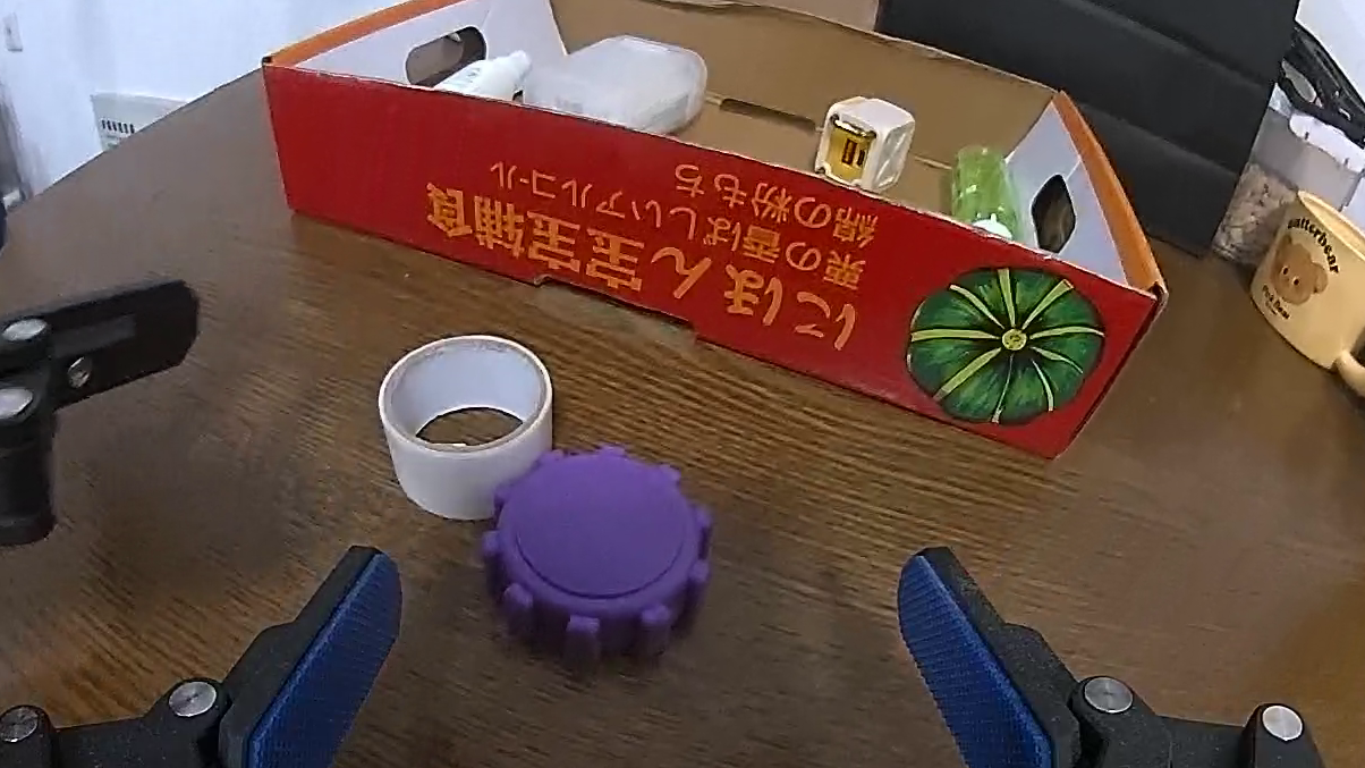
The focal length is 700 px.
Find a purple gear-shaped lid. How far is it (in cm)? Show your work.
Pixel: (594, 554)
Endpoints: (485, 565), (707, 546)
Size in the image = sqrt((707 - 485)**2 + (565 - 546)**2) = 223 px
Physical size ~ 5.0 cm
Depth = focal length * physical size / size in the image = 700 * 5.0 / 223 = 15.7 cm
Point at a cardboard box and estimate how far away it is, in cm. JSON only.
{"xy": [714, 226], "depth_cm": 19.8}
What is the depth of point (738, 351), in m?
0.227
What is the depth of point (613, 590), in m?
0.140
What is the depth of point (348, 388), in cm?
20.0
